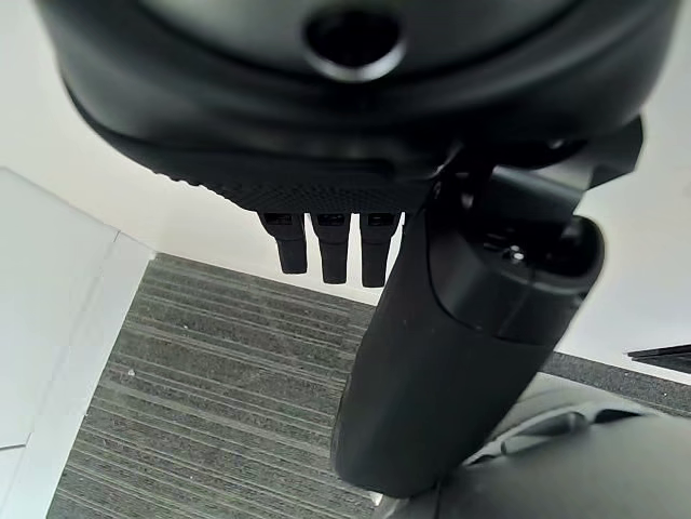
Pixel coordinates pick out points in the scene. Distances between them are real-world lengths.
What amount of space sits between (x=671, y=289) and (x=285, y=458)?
0.529 meters

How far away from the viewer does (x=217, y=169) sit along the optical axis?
61mm

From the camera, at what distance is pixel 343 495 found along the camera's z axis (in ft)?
1.633

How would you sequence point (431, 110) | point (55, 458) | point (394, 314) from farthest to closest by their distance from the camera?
point (55, 458) → point (394, 314) → point (431, 110)

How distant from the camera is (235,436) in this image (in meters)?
0.530

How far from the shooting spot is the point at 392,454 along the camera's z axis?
8.8 centimetres

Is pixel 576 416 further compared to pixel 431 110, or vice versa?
pixel 576 416

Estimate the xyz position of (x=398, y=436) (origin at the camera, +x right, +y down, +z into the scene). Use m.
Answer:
(0.010, 0.041, 0.083)

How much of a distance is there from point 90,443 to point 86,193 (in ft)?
1.354

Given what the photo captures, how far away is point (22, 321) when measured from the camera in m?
0.433

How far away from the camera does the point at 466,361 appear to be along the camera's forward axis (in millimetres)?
66

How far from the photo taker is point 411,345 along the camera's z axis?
0.069 m

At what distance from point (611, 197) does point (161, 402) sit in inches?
25.72

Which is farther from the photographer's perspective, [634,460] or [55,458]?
[55,458]

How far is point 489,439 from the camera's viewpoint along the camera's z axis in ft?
0.295

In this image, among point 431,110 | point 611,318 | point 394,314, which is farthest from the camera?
point 611,318

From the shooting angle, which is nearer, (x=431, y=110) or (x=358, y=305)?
(x=431, y=110)

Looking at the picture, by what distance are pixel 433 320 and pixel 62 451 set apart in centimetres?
74.2

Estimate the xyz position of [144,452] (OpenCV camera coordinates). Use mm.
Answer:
(-351, 288, 528)

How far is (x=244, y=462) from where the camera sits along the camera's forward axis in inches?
20.44

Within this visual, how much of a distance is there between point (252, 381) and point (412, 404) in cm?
53.7

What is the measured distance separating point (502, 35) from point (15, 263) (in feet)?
1.929

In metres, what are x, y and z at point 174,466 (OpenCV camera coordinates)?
(-0.297, 0.305, 0.519)
